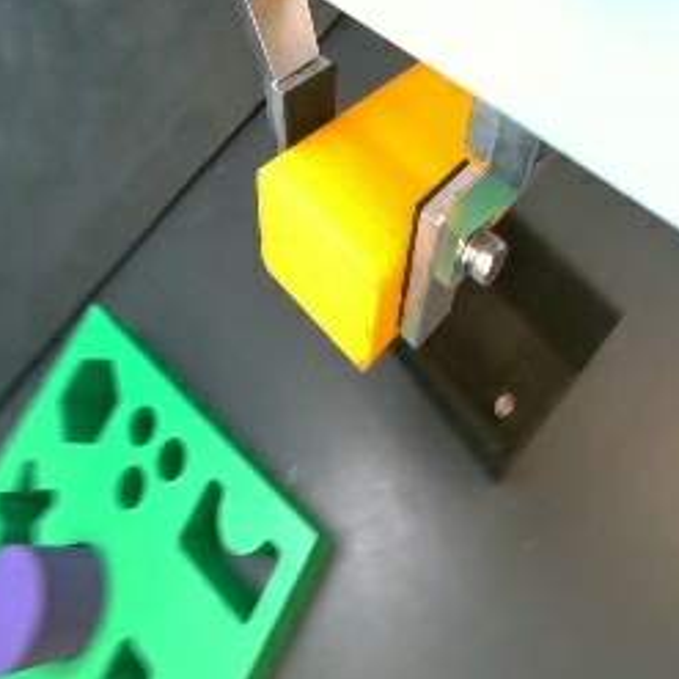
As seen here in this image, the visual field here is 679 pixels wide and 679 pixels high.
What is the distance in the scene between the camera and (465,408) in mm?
243

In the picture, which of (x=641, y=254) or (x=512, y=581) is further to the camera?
(x=641, y=254)

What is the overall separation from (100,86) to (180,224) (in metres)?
0.107

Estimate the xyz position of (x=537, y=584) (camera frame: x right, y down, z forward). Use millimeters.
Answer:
(121, 113, 263)

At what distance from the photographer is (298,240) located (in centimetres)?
13.1

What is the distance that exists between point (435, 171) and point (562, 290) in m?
0.184

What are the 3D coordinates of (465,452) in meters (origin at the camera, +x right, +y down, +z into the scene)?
(0.086, 0.058, 0.294)

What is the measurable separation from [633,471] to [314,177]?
0.835ft

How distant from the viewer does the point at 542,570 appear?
0.868ft

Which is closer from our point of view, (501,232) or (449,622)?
(449,622)

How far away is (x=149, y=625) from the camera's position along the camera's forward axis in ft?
0.853

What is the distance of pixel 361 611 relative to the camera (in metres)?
0.282

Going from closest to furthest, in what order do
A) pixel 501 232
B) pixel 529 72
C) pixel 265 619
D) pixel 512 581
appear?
pixel 529 72 < pixel 265 619 < pixel 512 581 < pixel 501 232

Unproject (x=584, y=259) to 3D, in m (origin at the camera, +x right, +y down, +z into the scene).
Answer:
(0.176, -0.043, 0.310)

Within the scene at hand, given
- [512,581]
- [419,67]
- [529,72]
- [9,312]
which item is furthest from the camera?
[9,312]

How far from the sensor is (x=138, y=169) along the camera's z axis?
1.279 ft

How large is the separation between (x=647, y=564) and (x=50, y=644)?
0.344 metres

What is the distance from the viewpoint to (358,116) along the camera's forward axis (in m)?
0.149

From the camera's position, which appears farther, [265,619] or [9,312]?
[9,312]

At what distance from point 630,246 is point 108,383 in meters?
0.409

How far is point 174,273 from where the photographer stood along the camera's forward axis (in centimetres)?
39.1

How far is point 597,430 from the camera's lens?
0.279 m

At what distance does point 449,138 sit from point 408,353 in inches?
5.96
